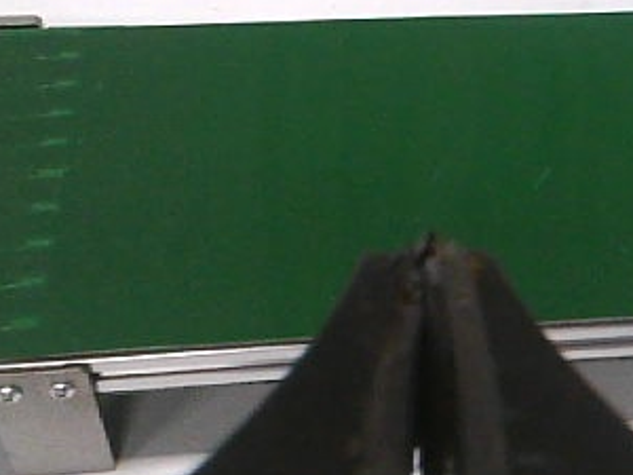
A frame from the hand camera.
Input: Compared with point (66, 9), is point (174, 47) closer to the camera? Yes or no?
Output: Yes.
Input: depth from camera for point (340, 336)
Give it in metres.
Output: 0.098 meters.
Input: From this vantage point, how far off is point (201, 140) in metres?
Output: 0.385 meters.
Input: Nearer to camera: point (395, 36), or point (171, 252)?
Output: Point (171, 252).
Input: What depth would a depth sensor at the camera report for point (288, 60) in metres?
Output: 0.409 meters.
